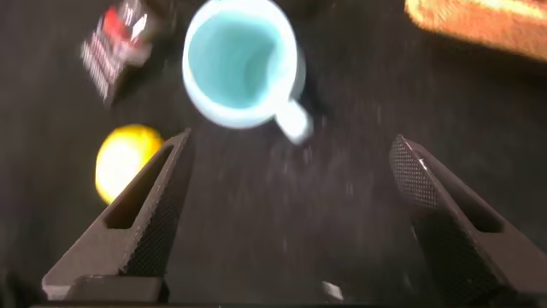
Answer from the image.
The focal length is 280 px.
Please tell me the depth of the spot at (544,178) as seen from the camera.
A. 16.8 inches
B. 9.2 inches
Answer: B.
Next, the distance between the lemon located at (124,158) and the spot at (346,262).
A. 5.2 inches
B. 9.7 inches
Answer: B.
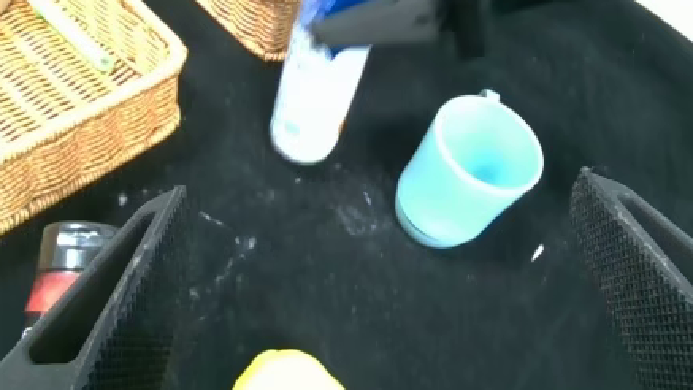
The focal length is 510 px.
Please tell me the depth of the bottle located at (316,81) as seen from the camera.
A. 12.7 inches
B. 7.9 inches
C. 4.9 inches
Answer: A.
Next, the distance between the spot at (589,122) and the bottle located at (316,81).
A. 13.6 inches
B. 8.2 inches
Answer: A.
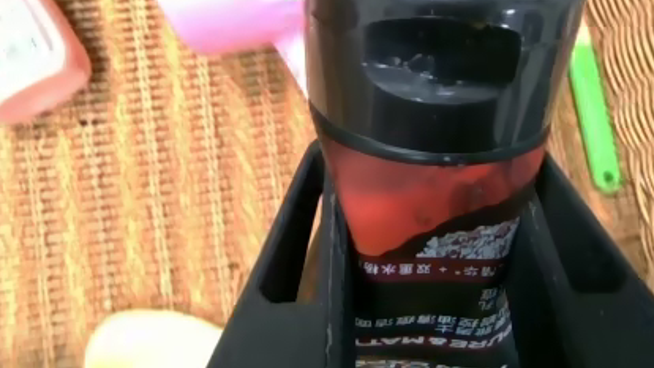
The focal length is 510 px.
Please tell me the depth of the spot at (154,329) as seen from the camera.
A. 4.9 inches
B. 9.7 inches
Answer: B.
Next, the distance between the spot at (133,321) and the spot at (225,135).
A. 3.8 inches
B. 1.8 inches
Answer: A.
